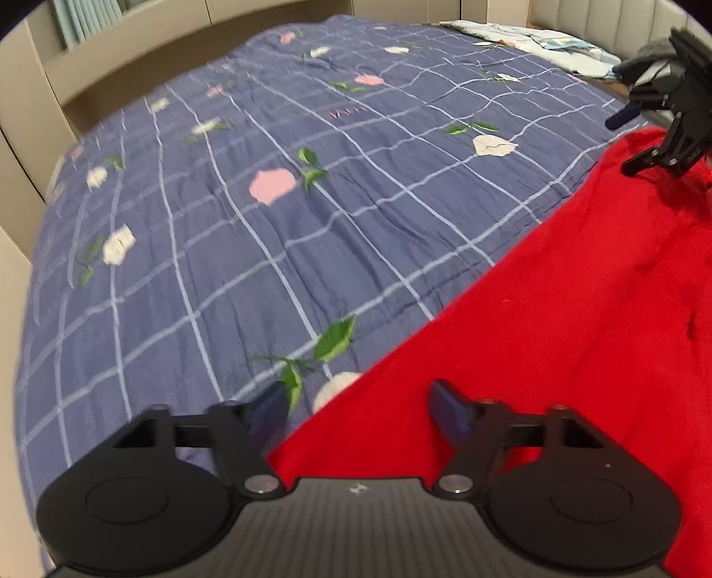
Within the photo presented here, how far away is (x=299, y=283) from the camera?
197 millimetres

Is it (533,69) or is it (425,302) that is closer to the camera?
(425,302)

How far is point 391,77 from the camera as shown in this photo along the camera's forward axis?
405 mm

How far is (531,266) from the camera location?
0.186m

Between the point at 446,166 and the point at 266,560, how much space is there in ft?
0.944

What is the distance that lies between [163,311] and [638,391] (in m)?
0.296

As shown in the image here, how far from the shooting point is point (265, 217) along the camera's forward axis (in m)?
0.236

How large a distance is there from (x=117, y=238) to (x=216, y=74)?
0.576 metres

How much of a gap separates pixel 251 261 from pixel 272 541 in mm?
192

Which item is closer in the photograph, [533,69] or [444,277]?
[444,277]

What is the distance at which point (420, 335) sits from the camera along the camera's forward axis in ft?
0.543

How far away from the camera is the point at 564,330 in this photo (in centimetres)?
15.3

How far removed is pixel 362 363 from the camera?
16.1 centimetres

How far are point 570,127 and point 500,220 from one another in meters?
0.218

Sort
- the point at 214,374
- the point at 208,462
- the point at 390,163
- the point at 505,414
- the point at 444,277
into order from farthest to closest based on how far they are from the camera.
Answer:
the point at 390,163 → the point at 444,277 → the point at 214,374 → the point at 208,462 → the point at 505,414

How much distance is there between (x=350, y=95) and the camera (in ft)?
1.232

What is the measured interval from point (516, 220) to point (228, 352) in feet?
0.704

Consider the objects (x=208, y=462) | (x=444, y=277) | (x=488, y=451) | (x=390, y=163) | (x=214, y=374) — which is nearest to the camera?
(x=488, y=451)

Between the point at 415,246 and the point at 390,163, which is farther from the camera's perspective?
the point at 390,163

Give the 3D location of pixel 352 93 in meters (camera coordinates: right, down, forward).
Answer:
(-0.011, -0.289, 0.379)

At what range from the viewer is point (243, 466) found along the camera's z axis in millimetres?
65

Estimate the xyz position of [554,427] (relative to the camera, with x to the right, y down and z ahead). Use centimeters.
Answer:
(5.5, 3.4, 7.7)

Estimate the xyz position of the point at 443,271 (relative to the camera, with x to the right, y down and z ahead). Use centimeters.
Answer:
(5.0, -2.2, 19.5)
